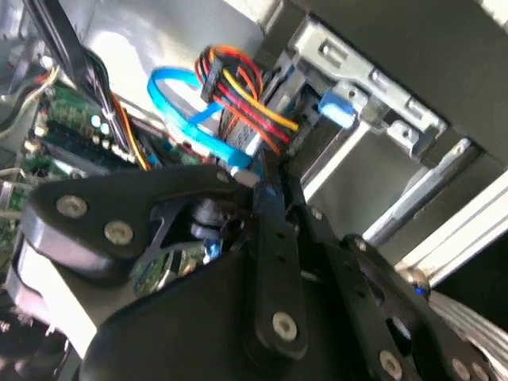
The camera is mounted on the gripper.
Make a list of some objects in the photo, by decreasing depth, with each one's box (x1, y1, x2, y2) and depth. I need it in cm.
- green circuit board: [47, 85, 102, 137], 27.9 cm
- black cable bundle: [24, 0, 130, 152], 20.2 cm
- red and yellow wire bundle: [194, 45, 298, 153], 19.4 cm
- metal drive bracket: [289, 18, 446, 132], 12.1 cm

